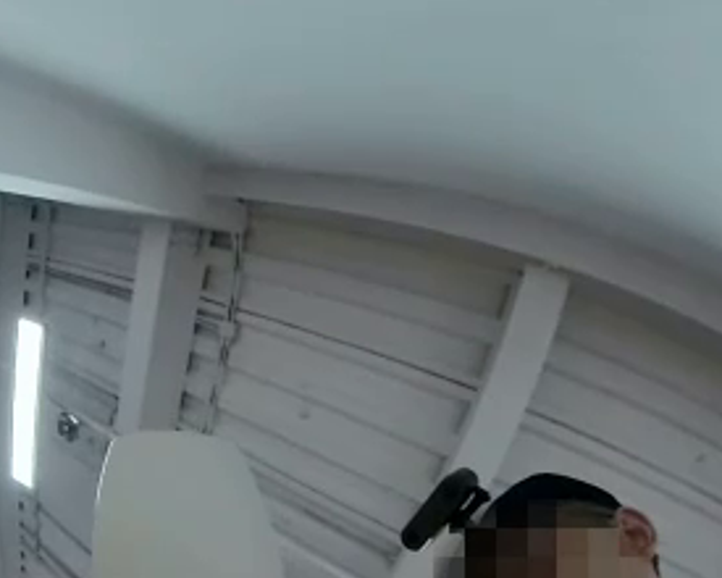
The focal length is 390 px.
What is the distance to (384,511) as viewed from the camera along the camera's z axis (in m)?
1.81

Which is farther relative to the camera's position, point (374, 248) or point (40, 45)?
point (374, 248)

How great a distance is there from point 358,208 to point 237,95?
0.64 m

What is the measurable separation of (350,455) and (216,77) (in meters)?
1.66

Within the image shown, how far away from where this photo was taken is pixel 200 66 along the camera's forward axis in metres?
0.79

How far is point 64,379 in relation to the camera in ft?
7.70

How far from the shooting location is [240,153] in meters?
1.44

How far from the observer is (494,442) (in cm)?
153.5

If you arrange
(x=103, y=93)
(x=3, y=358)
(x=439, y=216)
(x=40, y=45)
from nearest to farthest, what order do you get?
(x=40, y=45) → (x=103, y=93) → (x=439, y=216) → (x=3, y=358)

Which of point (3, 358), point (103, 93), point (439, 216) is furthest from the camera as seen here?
point (3, 358)

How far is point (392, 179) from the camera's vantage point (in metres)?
1.43

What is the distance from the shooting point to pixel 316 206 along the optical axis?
5.007ft

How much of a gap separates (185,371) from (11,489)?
2567 millimetres

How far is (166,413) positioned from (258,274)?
94.9cm

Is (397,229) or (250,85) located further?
(397,229)

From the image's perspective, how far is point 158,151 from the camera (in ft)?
4.37

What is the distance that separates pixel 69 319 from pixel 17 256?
2.865ft

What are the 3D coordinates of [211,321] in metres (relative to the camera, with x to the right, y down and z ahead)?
(-0.797, 0.158, 2.091)

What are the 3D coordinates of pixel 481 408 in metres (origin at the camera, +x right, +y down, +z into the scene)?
(0.473, 0.425, 1.558)

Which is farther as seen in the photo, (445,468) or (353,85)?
(445,468)

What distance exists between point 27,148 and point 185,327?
1336 millimetres

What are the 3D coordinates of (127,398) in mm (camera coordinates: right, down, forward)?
(-1193, 540, 1776)

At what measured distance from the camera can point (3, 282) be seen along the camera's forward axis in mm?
2408
